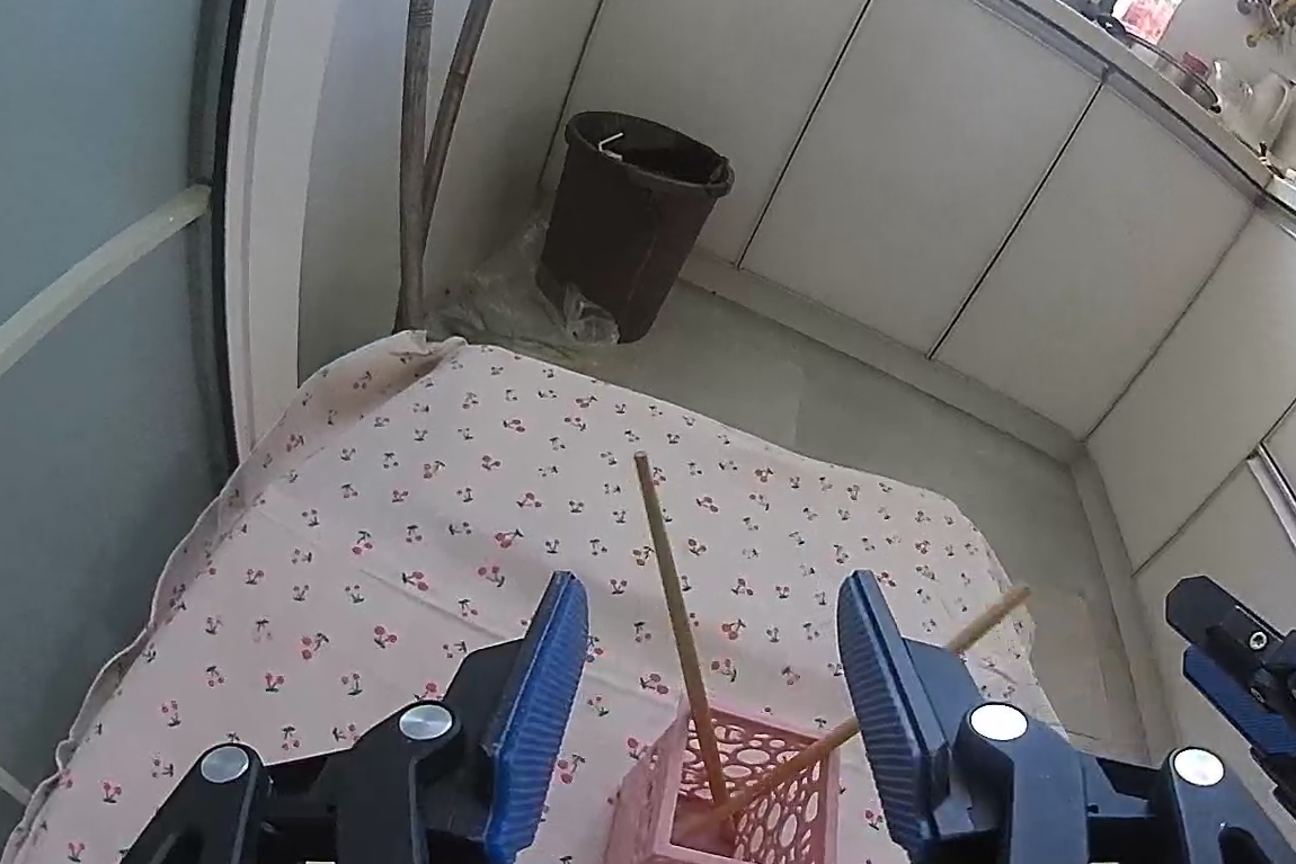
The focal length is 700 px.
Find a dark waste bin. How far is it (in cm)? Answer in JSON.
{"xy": [638, 195], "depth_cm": 89.3}
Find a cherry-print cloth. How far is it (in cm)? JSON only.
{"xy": [393, 531], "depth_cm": 39.1}
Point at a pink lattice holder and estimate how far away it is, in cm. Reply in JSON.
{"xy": [782, 836], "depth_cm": 27.5}
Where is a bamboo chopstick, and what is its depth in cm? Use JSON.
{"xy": [707, 724], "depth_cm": 27.6}
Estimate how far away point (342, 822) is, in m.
0.059
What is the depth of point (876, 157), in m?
1.075
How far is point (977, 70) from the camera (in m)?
0.956
